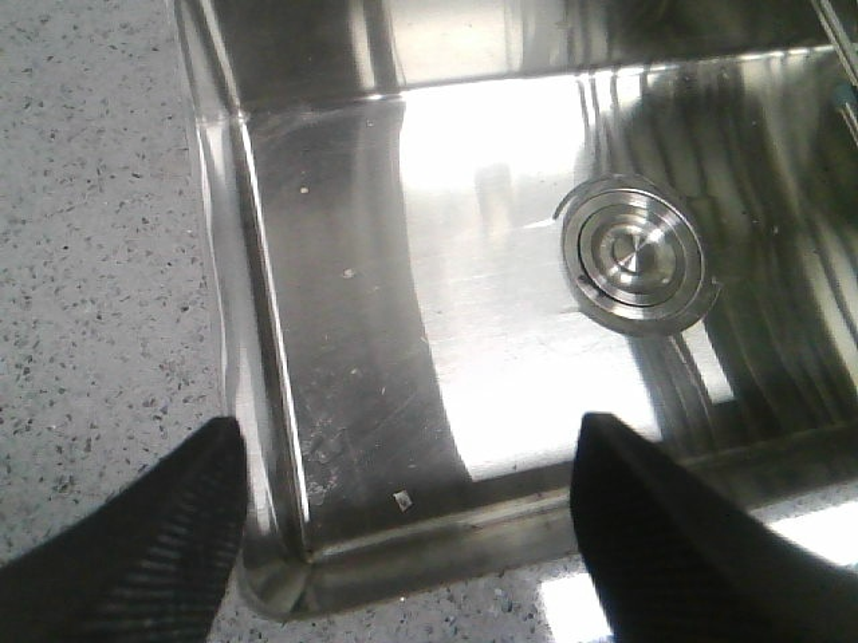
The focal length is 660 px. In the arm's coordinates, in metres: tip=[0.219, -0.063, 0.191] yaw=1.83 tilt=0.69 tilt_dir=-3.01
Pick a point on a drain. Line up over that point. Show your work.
Drain: pixel (633, 256)
Spot straight below the gripper: (345, 486)
Offset right in the image ≈ 0.217 m
Offset up in the image ≈ 0.174 m
Image right, in the arm's axes = (cos(yaw), sin(yaw)) = (cos(1.83), sin(1.83)) = (-0.256, 0.967)
Image up, in the arm's axes = (-sin(yaw), cos(yaw)) = (-0.967, -0.256)
Move = offset right × image right + offset up × image up = 0.217 × (-0.256, 0.967) + 0.174 × (-0.967, -0.256) = (-0.224, 0.165) m
Goal = tip + move = (0.219, -0.063) + (-0.224, 0.165) = (-0.005, 0.102) m
Length of the move = √((-0.224)² + 0.165²) = 0.278 m
Lined up before the move (within 0.02 m)? 0.278 ≥ 0.02, so no
